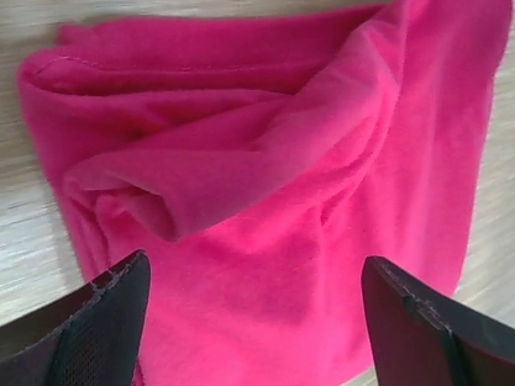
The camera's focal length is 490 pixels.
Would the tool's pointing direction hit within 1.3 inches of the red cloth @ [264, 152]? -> yes
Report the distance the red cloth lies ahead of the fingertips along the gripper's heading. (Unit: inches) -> 1.2 inches
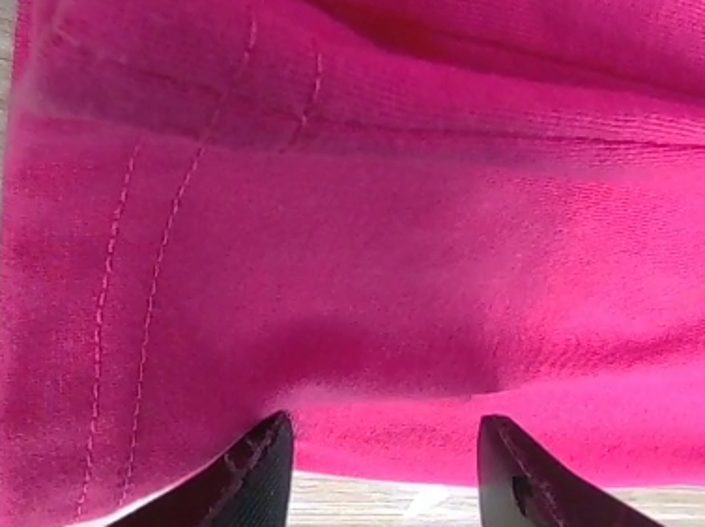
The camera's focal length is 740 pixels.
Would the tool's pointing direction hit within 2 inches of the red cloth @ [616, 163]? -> no
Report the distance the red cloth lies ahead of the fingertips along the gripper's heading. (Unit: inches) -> 0.5 inches
